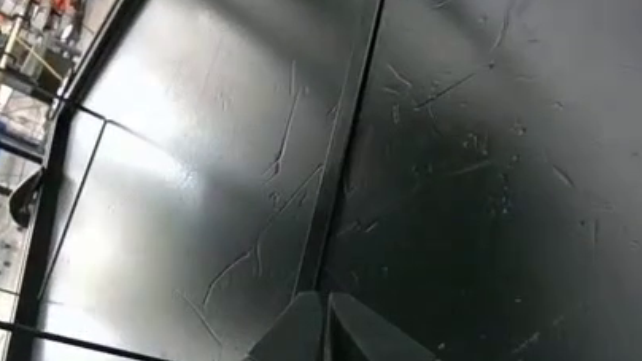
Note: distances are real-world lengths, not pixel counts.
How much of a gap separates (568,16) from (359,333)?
10.6 centimetres

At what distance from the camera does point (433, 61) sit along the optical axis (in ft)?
0.566

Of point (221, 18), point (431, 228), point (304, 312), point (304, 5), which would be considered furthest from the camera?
point (221, 18)

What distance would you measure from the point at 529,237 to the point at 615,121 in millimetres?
32

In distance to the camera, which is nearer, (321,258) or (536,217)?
(536,217)

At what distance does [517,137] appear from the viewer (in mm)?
140

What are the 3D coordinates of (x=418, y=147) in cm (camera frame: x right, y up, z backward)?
(3.0, 1.0, -16.4)

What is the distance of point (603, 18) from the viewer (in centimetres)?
13.5

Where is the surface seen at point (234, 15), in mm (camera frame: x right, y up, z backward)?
(-53, 99, -316)

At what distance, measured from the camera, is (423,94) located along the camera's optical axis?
17.1 centimetres

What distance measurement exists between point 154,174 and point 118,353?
4.48 inches

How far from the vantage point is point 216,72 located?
307 millimetres

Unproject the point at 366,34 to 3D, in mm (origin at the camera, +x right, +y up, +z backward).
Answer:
(17, 56, -207)

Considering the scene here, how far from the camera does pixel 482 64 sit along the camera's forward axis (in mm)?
157

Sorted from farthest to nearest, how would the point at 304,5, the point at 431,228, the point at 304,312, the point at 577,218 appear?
the point at 304,5 > the point at 431,228 > the point at 577,218 > the point at 304,312

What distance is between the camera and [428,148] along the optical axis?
16.1 centimetres

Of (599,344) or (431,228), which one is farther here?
(431,228)

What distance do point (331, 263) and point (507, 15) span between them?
0.303ft

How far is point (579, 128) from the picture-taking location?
0.128 meters

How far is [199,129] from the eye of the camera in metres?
0.296

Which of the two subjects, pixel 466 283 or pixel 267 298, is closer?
pixel 466 283

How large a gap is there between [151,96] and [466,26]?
0.905 ft

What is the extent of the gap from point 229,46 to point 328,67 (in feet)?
0.357
